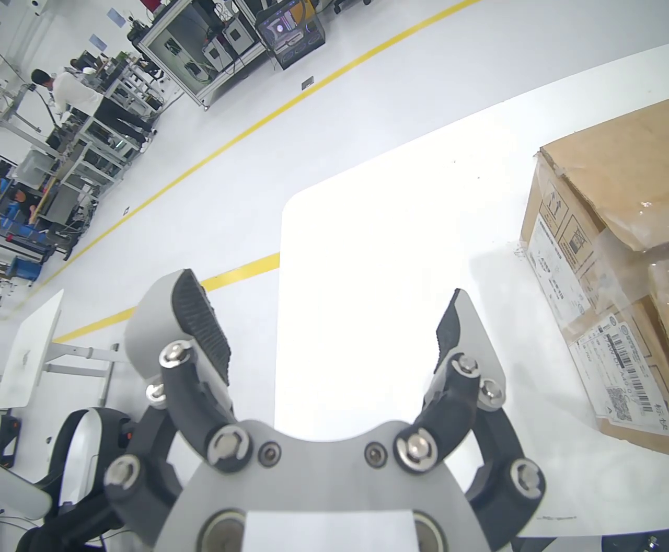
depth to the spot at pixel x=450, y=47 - 1.4 m
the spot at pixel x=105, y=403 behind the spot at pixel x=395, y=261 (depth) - 1.4 m
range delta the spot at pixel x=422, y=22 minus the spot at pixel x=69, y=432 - 0.3 m
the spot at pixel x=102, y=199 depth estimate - 4.1 m
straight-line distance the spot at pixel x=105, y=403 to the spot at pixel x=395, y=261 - 2.4 m
